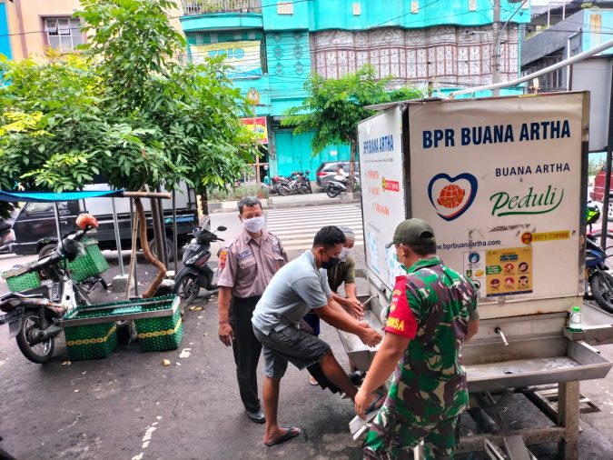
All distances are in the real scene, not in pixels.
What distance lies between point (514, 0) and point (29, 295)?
16.9 m

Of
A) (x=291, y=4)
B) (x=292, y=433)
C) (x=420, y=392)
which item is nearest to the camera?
(x=420, y=392)

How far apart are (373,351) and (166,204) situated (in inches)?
327

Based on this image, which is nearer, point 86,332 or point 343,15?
point 86,332

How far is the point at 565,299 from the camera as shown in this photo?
2.98 metres

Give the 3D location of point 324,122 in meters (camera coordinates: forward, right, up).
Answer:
(18.78, 0.75, 4.42)

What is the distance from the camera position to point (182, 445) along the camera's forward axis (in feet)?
11.5

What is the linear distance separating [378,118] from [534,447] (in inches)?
101

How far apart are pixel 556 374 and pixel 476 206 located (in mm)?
1049

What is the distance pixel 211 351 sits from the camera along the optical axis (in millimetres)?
5371

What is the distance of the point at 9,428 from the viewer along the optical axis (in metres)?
3.90

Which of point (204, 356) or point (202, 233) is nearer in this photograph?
point (204, 356)

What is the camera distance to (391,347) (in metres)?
2.11

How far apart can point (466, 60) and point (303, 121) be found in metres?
11.7

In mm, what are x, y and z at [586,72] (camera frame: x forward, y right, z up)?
(5203, 3180, 1792)

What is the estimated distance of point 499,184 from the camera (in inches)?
112

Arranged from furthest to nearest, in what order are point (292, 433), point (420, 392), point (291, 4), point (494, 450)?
point (291, 4), point (292, 433), point (494, 450), point (420, 392)

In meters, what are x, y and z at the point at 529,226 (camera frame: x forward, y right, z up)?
(2.89, 1.41, 0.02)

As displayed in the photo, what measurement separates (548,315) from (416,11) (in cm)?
2507

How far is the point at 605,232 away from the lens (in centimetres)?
588

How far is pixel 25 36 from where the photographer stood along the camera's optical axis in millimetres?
19516

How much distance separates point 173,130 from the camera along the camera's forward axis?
5859 millimetres

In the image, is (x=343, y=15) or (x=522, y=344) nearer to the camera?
(x=522, y=344)
